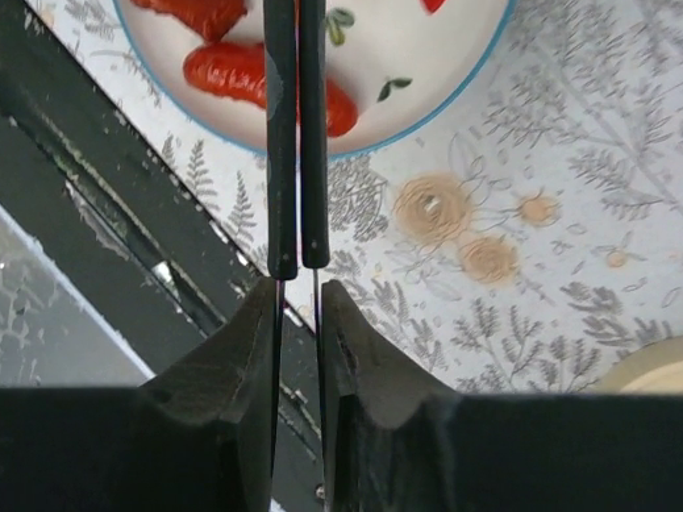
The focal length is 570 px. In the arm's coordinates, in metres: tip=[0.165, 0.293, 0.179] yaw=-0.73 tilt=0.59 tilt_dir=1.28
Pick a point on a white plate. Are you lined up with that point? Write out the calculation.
White plate: pixel (416, 45)
Going straight down, the gripper lands at: (394, 144)
Gap right in the picture ≈ 0.009 m
Gap up in the picture ≈ 0.051 m
Picture right, in the arm's axes = (cos(yaw), sin(yaw)) = (cos(-0.73), sin(-0.73)) = (0.745, -0.667)
Picture up, in the arm's axes = (-sin(yaw), cos(yaw)) = (0.667, 0.745)
Move = gap right · picture right + gap up · picture up = 0.009 · (0.745, -0.667) + 0.051 · (0.667, 0.745) = (0.041, 0.032) m
Goal = tip + move = (0.165, 0.293) + (0.041, 0.032) = (0.206, 0.325) m
Length of the move = √(0.041² + 0.032²) = 0.052 m
Lined up (within 0.02 m)? 0.052 ≥ 0.02, so no
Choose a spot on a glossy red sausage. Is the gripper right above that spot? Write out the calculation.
Glossy red sausage: pixel (223, 65)
Going straight down, the gripper lands at: (394, 144)
Gap right in the picture ≈ -0.081 m
Gap up in the picture ≈ 0.043 m
Picture right, in the arm's axes = (cos(yaw), sin(yaw)) = (cos(-0.73), sin(-0.73)) = (0.745, -0.667)
Picture up, in the arm's axes = (-sin(yaw), cos(yaw)) = (0.667, 0.745)
Move = gap right · picture right + gap up · picture up = -0.081 · (0.745, -0.667) + 0.043 · (0.667, 0.745) = (-0.032, 0.086) m
Goal = tip + move = (0.165, 0.293) + (-0.032, 0.086) = (0.133, 0.379) m
Length of the move = √((-0.032)² + 0.086²) = 0.092 m
Lined up (within 0.02 m)? 0.092 ≥ 0.02, so no
